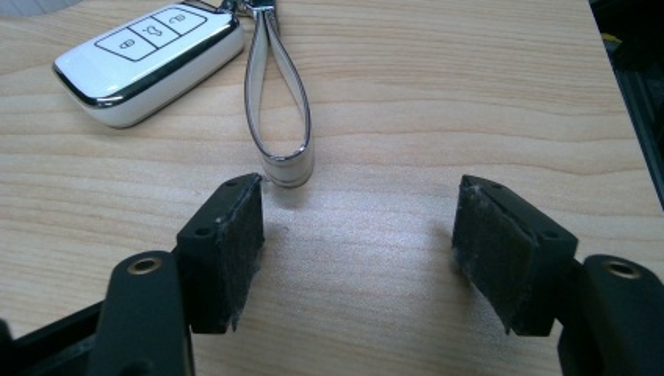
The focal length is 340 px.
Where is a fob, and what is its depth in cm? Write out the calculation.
Pixel: (126, 74)
Opposite edges: (77, 100), (236, 20)
Apparent size = sqrt((236 - 77)**2 + (100 - 20)**2) = 178 px
Real size ~ 6.6 cm
Distance = focal length * real size / apparent size = 340 * 6.6 / 178 = 12.6 cm
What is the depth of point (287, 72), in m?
0.138
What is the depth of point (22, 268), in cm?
10.2
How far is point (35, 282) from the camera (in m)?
0.100
